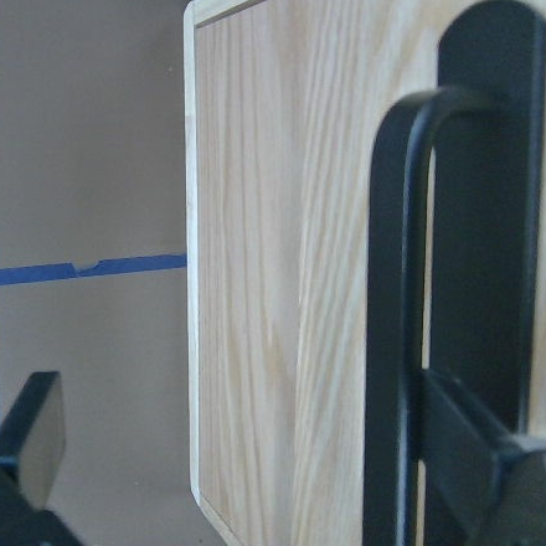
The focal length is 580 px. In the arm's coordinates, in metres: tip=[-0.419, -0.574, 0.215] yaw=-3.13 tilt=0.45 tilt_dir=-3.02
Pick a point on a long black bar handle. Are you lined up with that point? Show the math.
Long black bar handle: at (408, 129)
Where the gripper would land: (67, 260)
Offset right in the image ≈ 0.029 m
Offset up in the image ≈ 0.068 m
Image right, in the arm's axes = (cos(yaw), sin(yaw)) = (cos(-3.13), sin(-3.13)) = (-1.000, -0.012)
Image up, in the arm's axes = (-sin(yaw), cos(yaw)) = (0.012, -1.000)
Move = offset right * image right + offset up * image up = 0.029 * (-1.000, -0.012) + 0.068 * (0.012, -1.000) = (-0.028, -0.068) m
New position = tip + move = (-0.419, -0.574) + (-0.028, -0.068) = (-0.447, -0.642) m
Distance to move = sqrt((-0.028)^2 + (-0.068)^2) = 0.074 m
Lined up (within 0.02 m)? 0.074 >= 0.02, so no
